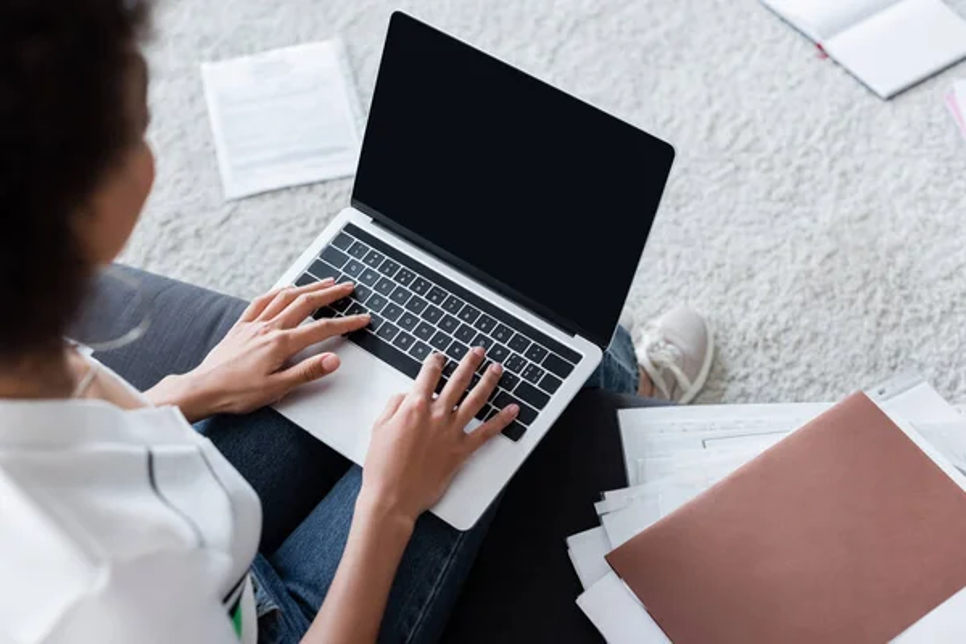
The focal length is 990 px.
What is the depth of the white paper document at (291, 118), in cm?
166.2
